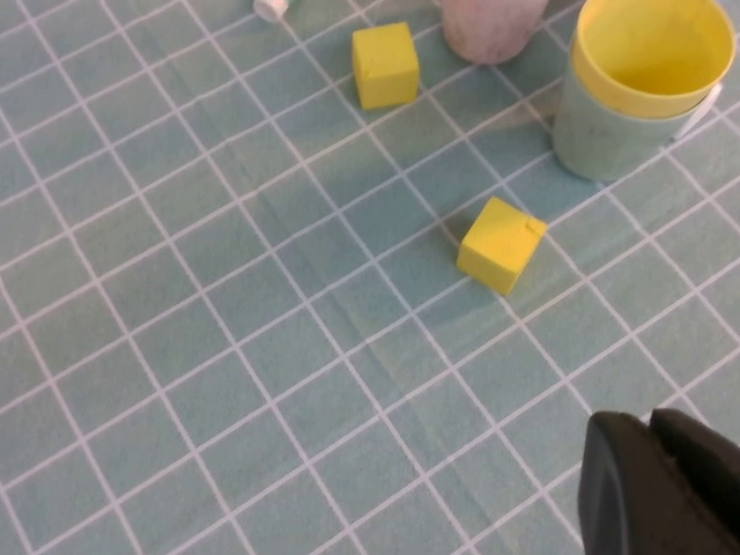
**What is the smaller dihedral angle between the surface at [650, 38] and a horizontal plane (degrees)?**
Approximately 82°.

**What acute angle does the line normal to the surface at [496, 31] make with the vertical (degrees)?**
Approximately 81°.

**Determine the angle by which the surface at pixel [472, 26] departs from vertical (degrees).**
Approximately 8°.

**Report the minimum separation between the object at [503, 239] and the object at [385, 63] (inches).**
Approximately 3.7 inches.

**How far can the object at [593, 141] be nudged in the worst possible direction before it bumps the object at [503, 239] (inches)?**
Approximately 2.0 inches.

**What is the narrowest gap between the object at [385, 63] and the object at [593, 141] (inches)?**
Approximately 3.2 inches.

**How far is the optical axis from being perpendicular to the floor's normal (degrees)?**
Approximately 69°.

